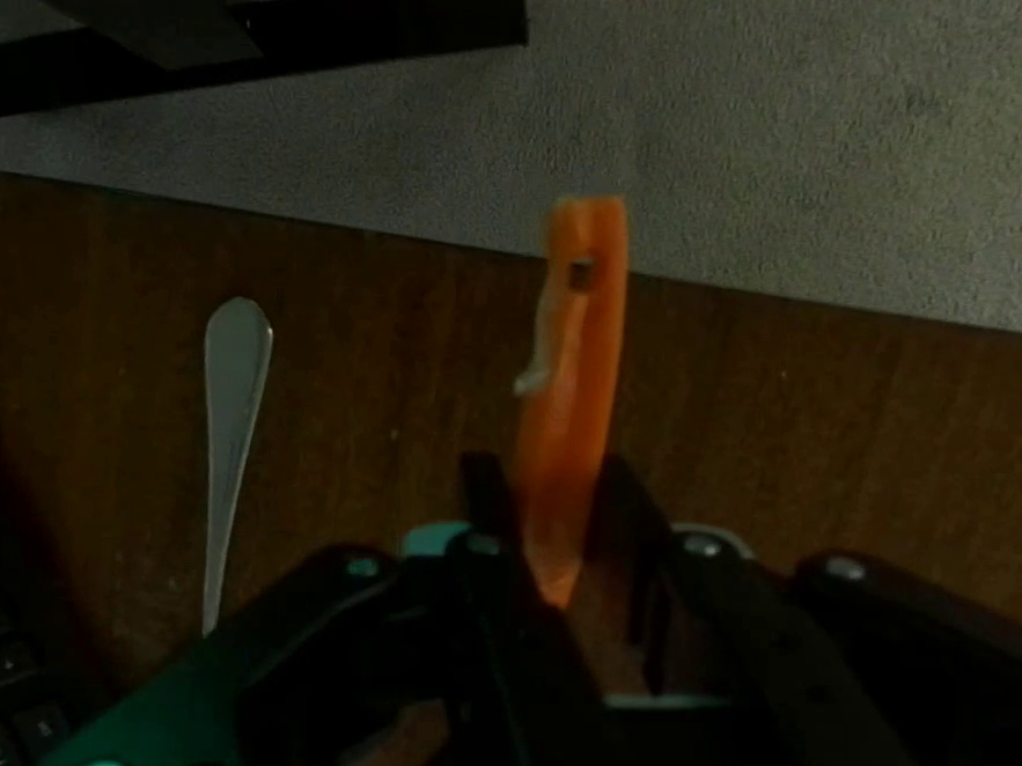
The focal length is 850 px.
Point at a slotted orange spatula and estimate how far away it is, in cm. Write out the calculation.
Pixel: (580, 392)
Endpoints: (515, 392), (613, 407)
Size in the image = √((613 − 515)² + (407 − 392)²) = 99 px
Actual size ≈ 1.8 cm
Distance = focal length × actual size / size in the image = 850 × 1.8 / 99 = 15.5 cm
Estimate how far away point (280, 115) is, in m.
1.010
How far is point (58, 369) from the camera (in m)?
0.305
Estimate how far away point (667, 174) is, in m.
1.027
